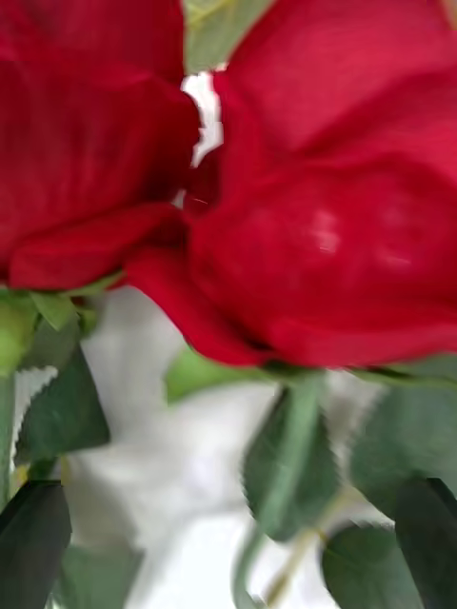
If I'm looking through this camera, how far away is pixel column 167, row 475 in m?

Around 0.130 meters.

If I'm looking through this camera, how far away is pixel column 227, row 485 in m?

Around 0.128 meters.

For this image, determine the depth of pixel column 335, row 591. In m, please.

Around 0.125 meters.

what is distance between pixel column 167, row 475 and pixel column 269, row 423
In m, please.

Around 0.042 meters.

